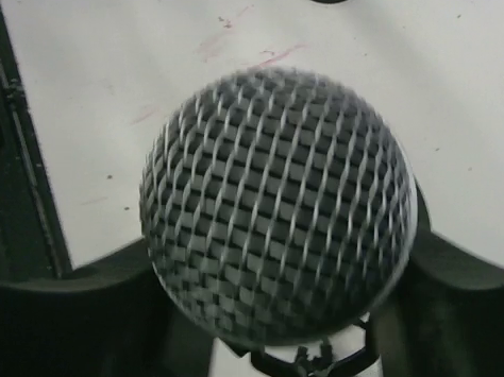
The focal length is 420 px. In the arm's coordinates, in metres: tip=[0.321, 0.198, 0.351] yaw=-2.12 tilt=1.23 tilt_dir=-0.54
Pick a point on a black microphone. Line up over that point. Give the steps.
Black microphone: at (279, 195)
Spot straight below the gripper: (296, 194)
Offset right in the picture ≈ 0.002 m
Offset up in the picture ≈ -0.018 m
Picture right, in the arm's axes = (cos(yaw), sin(yaw)) = (cos(-2.12), sin(-2.12)) = (-0.522, -0.853)
Picture up, in the arm's axes = (-sin(yaw), cos(yaw)) = (0.853, -0.522)
Move = offset right × picture right + offset up × picture up = 0.002 × (-0.522, -0.853) + (-0.018) × (0.853, -0.522) = (-0.016, 0.008) m
Goal = tip + move = (0.321, 0.198) + (-0.016, 0.008) = (0.305, 0.206) m
Distance to move = √((-0.016)² + 0.008²) = 0.018 m
Already lined up (within 0.02 m)? 0.018 < 0.02, so yes
